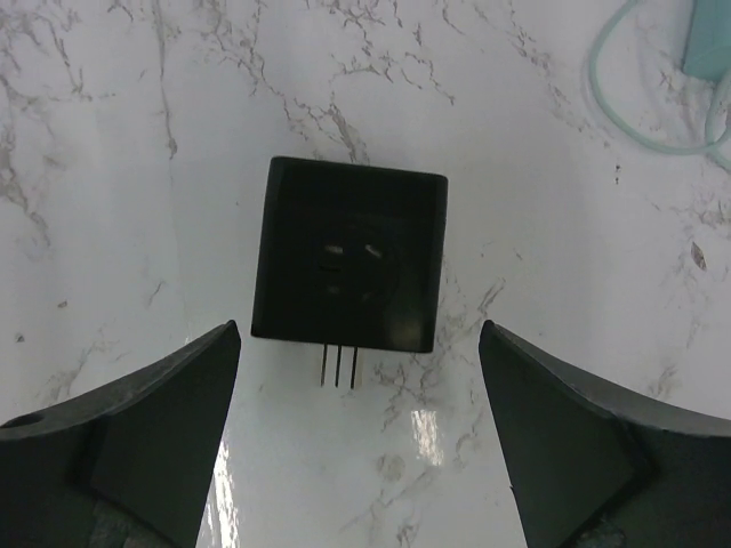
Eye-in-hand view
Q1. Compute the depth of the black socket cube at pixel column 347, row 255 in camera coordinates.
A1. Approximately 141 millimetres

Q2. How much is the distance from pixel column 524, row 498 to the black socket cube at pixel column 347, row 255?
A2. Approximately 83 millimetres

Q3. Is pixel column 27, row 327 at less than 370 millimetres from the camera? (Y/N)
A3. Y

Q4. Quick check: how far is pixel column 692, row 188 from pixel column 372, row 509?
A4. Approximately 211 millimetres

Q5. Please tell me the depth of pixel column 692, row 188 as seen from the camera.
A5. Approximately 210 millimetres

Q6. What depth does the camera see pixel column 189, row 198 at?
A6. Approximately 196 millimetres

